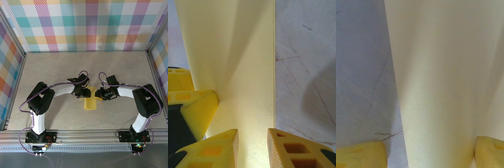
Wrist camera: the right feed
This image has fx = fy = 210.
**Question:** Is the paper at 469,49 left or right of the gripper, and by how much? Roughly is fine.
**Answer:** right 2 centimeters

